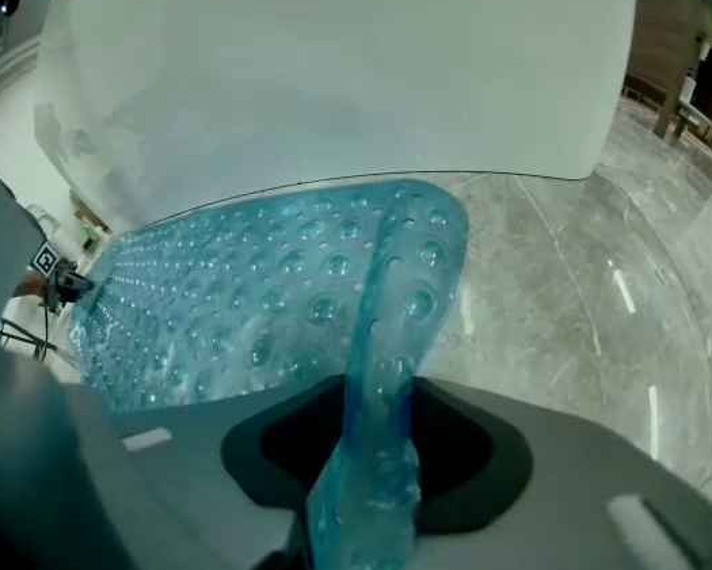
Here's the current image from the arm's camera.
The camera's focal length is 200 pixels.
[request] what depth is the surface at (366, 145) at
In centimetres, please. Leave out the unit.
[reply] 22.3
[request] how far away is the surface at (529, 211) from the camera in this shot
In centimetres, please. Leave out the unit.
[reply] 16.0
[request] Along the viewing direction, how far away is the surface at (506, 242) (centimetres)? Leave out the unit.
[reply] 15.3
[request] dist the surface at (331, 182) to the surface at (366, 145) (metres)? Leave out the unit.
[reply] 0.074
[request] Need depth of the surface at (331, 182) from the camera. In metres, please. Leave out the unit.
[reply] 0.275
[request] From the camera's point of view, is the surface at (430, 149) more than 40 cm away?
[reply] nope
